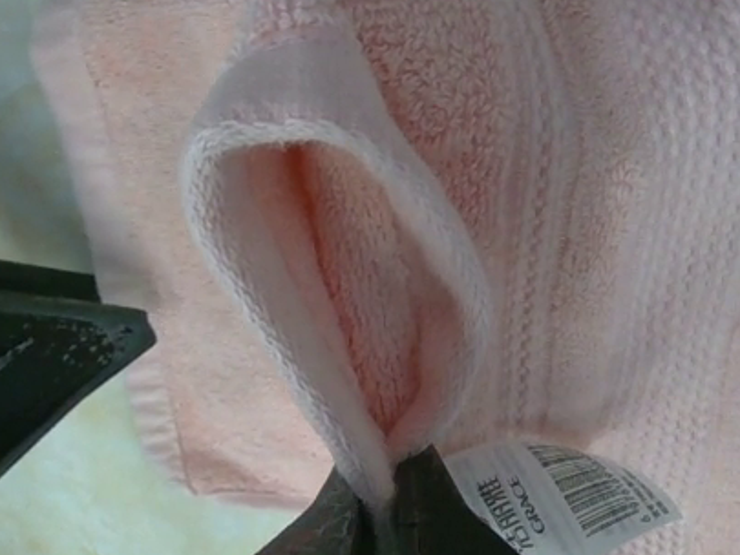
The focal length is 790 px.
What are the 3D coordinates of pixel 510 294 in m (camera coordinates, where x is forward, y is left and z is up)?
(0.186, -0.034, -0.004)

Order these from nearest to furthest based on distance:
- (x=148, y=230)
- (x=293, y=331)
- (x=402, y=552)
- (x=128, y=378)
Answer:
(x=402, y=552) → (x=293, y=331) → (x=148, y=230) → (x=128, y=378)

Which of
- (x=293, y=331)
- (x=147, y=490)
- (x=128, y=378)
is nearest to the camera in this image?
(x=293, y=331)

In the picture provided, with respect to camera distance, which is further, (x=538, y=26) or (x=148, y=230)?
(x=148, y=230)

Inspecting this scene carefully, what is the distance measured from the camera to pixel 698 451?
0.660 feet

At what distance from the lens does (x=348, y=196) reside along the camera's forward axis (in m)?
0.135

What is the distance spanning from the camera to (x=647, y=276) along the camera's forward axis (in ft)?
0.597

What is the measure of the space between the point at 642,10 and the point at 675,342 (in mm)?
78

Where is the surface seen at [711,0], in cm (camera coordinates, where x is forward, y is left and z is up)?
(15.5, -6.7, 5.4)

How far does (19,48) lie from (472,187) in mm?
148

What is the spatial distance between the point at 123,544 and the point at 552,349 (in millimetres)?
236

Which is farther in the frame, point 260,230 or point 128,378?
point 128,378

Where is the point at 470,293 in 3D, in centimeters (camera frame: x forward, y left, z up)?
(13.9, -1.8, -0.3)

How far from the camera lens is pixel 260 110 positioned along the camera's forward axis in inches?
4.72

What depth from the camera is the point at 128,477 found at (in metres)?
0.319

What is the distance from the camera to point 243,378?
0.255 m

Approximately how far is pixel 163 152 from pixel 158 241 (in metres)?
0.029

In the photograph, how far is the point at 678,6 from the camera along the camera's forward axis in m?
0.157

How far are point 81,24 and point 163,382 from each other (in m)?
0.112

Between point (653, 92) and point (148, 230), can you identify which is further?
point (148, 230)

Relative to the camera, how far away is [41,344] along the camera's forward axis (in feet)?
0.692

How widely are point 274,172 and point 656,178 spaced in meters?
0.086

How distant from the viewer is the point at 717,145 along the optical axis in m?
0.164
